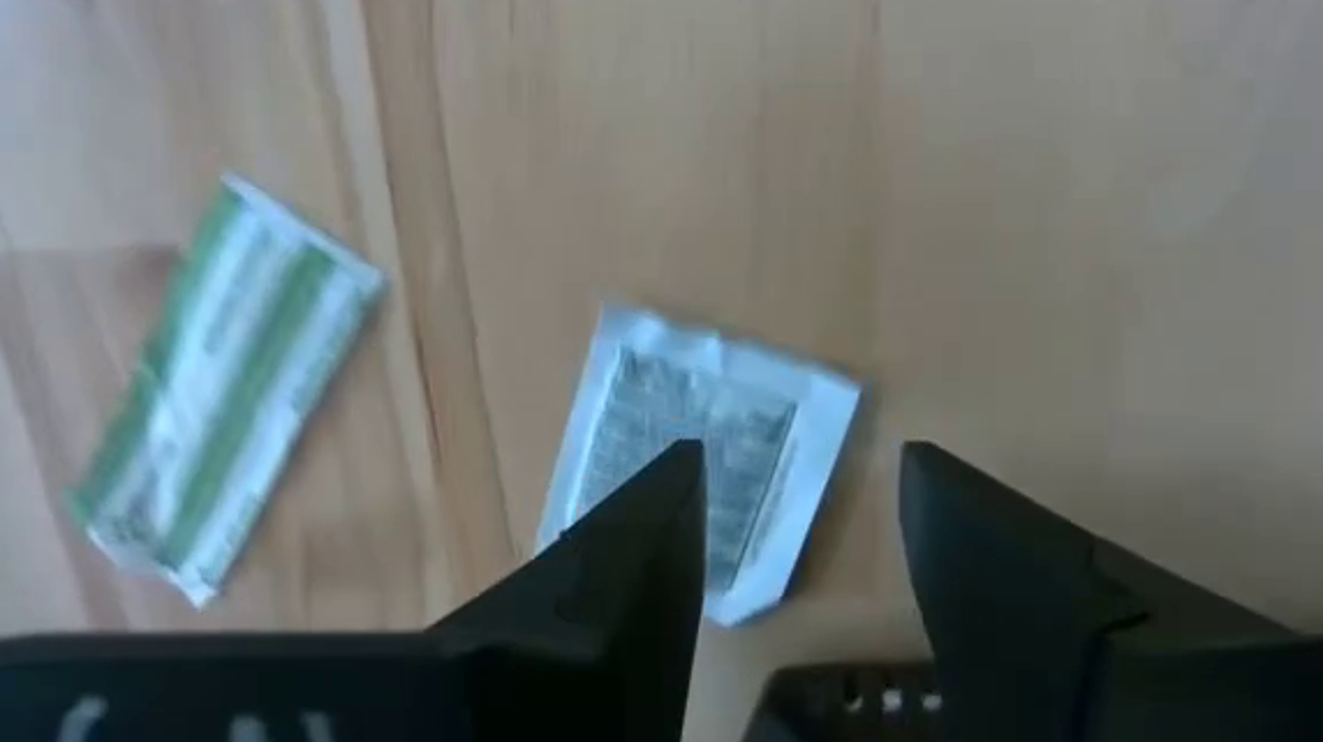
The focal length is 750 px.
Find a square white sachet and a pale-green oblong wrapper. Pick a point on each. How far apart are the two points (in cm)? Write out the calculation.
Square white sachet: pixel (743, 451), depth ≈ 14.5 cm
Pale-green oblong wrapper: pixel (220, 384), depth ≈ 15.0 cm
Difference across the image ≈ 10.6 cm
Depth difference = 15.0 - 14.5 = 0.5 cm
Total distance = √(difference across the image² + depth difference²) = √(10.6² + 0.5²) = 10.6 cm
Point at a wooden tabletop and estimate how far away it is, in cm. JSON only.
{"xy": [1109, 209], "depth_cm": 12.9}
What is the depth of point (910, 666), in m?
0.148
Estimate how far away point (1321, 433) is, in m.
0.137
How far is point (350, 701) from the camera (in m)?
0.034
